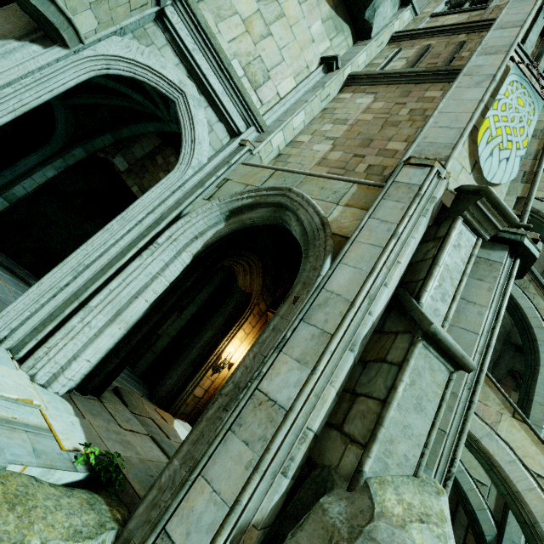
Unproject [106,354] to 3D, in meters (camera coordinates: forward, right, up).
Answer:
(4.88, -2.97, -1.47)

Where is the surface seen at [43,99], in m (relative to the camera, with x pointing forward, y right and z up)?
(4.81, -4.03, 3.06)

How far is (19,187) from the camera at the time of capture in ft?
34.8

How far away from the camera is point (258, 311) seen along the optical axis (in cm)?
1002

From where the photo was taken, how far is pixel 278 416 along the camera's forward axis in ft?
9.20

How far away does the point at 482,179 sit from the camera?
5262mm

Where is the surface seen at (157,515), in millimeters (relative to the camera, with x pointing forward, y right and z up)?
(2566, -1079, -2298)

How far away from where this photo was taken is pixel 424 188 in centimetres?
421

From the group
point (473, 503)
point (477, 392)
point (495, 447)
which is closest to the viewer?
point (477, 392)

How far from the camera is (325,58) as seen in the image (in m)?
8.51

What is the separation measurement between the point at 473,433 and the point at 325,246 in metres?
6.38

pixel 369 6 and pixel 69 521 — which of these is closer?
pixel 69 521

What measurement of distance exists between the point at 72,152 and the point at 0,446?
41.1 feet

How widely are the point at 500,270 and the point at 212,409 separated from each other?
190 inches

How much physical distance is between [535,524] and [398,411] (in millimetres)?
5994

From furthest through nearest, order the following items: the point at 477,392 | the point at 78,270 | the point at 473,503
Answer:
the point at 473,503
the point at 78,270
the point at 477,392

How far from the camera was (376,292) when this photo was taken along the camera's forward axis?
353cm

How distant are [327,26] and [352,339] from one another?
33.8 ft

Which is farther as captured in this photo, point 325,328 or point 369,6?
point 369,6

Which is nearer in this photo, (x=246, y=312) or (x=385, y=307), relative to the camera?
(x=385, y=307)

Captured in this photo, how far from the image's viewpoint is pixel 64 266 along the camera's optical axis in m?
5.11

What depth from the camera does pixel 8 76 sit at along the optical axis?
14.0 feet

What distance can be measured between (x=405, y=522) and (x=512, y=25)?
11.3 meters
